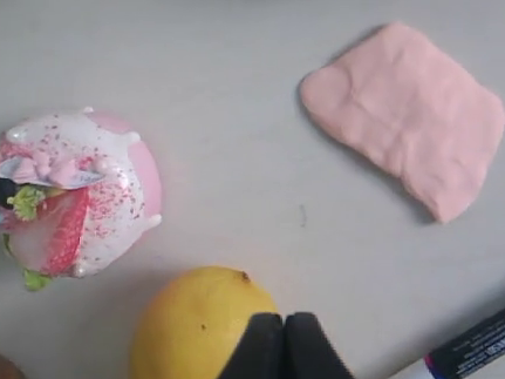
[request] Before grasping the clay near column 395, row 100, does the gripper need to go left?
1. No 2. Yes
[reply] 1
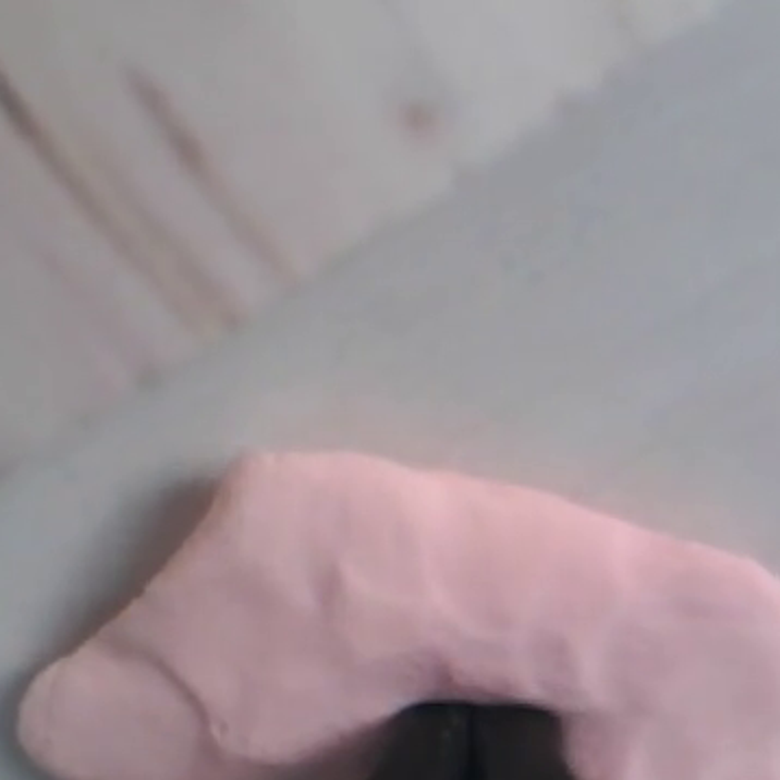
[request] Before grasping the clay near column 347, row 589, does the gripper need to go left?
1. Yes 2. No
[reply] 1
